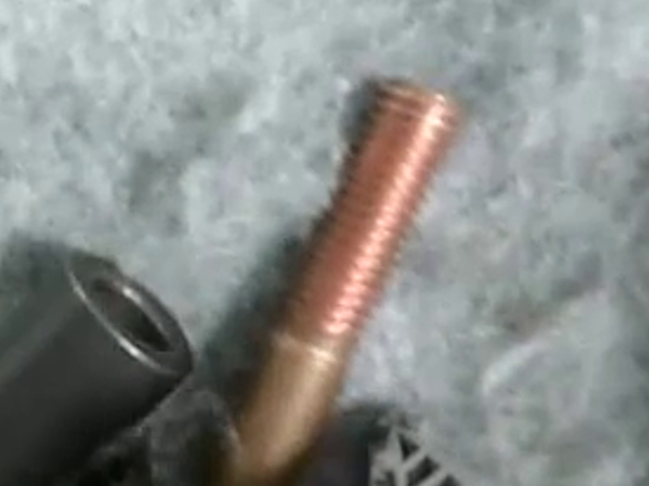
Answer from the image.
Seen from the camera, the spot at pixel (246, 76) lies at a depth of 113 millimetres.
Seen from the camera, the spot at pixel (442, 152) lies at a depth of 110 millimetres.
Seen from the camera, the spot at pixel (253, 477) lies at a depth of 111 millimetres.
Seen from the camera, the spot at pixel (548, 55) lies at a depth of 112 millimetres.
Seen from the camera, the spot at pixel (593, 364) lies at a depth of 115 millimetres.
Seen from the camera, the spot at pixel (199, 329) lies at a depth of 117 millimetres.
